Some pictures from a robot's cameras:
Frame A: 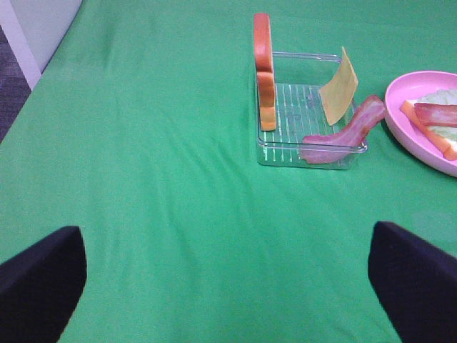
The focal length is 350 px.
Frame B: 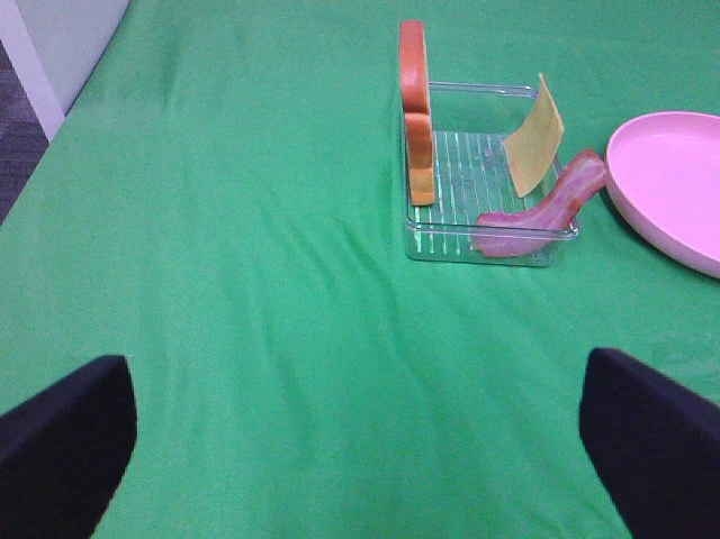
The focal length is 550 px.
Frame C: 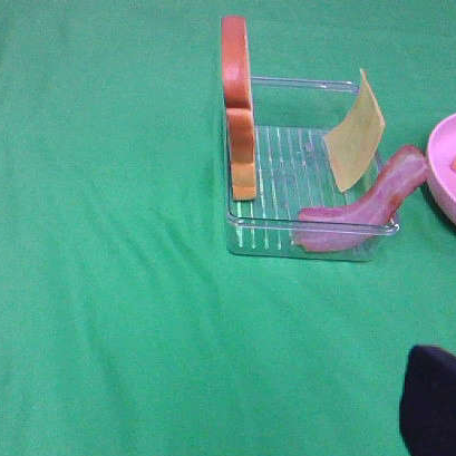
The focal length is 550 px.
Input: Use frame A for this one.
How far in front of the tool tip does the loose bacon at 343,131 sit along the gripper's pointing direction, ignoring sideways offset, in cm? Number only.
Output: 35.2
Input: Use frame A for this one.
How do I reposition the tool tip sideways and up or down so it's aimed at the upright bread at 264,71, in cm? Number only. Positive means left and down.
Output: [-5.0, -1.6]
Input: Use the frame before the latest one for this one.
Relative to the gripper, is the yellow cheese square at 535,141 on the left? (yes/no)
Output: No.
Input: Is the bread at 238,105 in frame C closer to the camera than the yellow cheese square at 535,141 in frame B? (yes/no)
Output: Yes.
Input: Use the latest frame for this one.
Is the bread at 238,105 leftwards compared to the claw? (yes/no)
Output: No.
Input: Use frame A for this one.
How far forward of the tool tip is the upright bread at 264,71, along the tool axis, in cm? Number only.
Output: 33.5
